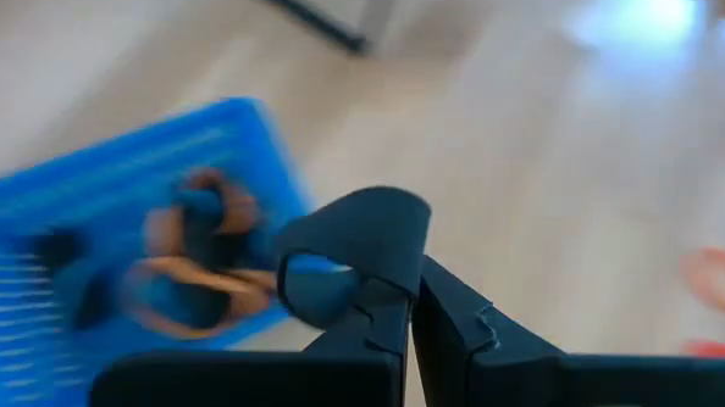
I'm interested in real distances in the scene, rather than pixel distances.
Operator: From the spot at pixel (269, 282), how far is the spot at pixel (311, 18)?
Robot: About 7.9 inches
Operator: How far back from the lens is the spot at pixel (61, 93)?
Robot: About 9.8 inches
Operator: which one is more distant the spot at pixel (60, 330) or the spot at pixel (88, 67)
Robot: The spot at pixel (88, 67)
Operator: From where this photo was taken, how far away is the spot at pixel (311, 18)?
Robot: About 11.7 inches
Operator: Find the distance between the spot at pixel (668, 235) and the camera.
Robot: About 12.1 inches
